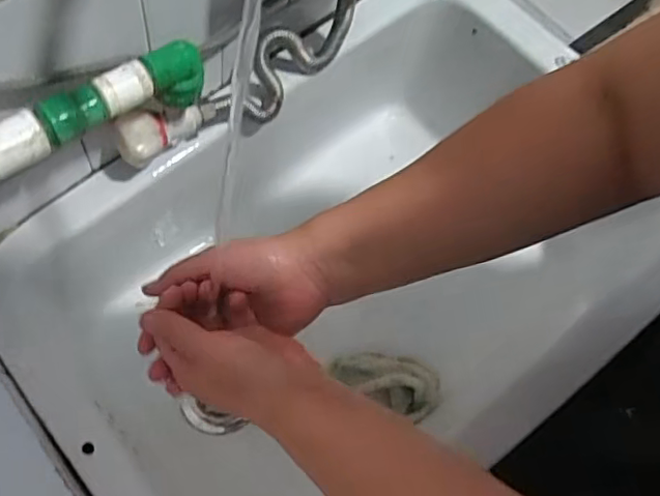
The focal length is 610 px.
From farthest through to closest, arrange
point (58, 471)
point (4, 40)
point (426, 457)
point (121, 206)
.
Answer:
point (121, 206)
point (58, 471)
point (4, 40)
point (426, 457)

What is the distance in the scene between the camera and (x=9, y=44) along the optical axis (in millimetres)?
372

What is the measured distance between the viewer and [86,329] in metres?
0.659

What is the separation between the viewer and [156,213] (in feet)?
2.062

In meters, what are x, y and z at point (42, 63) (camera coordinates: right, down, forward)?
(-0.201, -0.130, 0.408)

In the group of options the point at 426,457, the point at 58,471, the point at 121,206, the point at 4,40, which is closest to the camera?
the point at 426,457

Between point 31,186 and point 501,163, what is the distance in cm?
37.1

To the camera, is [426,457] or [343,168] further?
[343,168]

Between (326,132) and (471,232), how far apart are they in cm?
39.3

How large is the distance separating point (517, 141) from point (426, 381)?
326 millimetres

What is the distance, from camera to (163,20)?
47.6 centimetres

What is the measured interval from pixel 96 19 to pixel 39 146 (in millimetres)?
110

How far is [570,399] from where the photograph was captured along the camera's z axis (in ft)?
1.712

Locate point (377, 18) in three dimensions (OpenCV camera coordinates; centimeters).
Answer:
(4.3, -23.3, 66.1)

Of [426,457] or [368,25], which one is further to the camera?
[368,25]

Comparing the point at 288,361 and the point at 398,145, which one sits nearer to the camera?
the point at 288,361

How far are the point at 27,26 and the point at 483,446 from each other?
447 millimetres

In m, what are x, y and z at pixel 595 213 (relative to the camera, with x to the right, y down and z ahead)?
(0.154, -0.019, 0.405)

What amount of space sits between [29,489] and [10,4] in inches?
12.89

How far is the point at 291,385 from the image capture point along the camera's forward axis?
1.175ft

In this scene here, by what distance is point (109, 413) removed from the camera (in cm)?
49.4

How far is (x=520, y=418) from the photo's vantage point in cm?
51.7

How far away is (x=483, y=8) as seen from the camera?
672mm
